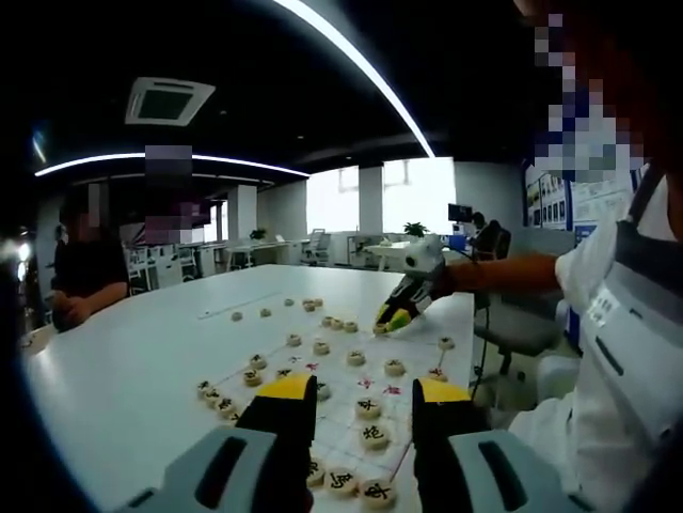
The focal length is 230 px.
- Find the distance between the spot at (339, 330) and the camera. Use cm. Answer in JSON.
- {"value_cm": 42.3}
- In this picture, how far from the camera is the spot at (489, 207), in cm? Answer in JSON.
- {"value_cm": 375.1}
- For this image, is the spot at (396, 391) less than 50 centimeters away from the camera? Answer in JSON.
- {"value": true}
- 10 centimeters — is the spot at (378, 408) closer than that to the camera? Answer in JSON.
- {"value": false}
